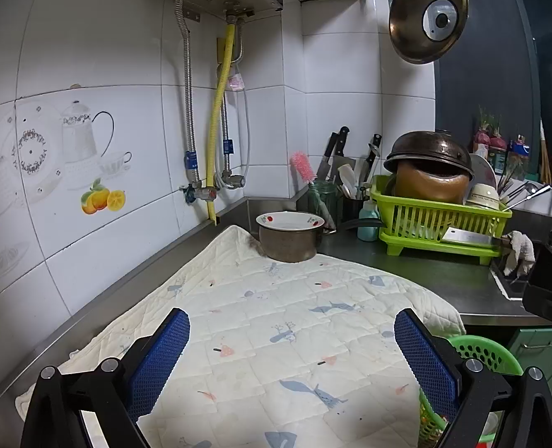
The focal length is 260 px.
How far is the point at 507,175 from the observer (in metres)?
0.64

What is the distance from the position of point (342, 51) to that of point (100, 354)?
3.603 ft

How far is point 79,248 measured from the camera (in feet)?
1.10

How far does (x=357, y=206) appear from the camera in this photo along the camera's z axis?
805mm

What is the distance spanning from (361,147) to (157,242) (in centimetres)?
74.5

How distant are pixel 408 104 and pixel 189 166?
750 millimetres

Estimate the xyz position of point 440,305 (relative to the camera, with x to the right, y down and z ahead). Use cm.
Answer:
(34.8, 17.1, 44.1)

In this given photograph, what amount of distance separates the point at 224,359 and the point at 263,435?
0.507ft

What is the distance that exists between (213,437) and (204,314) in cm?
27.0

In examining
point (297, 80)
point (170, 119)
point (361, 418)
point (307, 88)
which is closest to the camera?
point (361, 418)

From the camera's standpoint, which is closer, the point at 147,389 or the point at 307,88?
the point at 147,389

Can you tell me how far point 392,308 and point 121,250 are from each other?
0.54m

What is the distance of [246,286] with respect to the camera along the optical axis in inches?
22.68

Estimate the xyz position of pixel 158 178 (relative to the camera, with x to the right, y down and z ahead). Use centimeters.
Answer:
(-25.3, -10.1, 50.5)

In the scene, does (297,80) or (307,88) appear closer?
(297,80)

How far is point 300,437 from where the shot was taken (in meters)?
0.24

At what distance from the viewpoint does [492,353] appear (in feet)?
1.21

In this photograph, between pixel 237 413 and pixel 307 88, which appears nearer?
pixel 237 413

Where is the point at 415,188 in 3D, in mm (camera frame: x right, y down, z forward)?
(360, -97, 589)

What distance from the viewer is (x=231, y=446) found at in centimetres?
23.1

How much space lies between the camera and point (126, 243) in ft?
1.43

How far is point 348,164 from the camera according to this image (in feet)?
2.96

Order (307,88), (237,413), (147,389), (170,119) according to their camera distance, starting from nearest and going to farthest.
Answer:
1. (147,389)
2. (237,413)
3. (170,119)
4. (307,88)
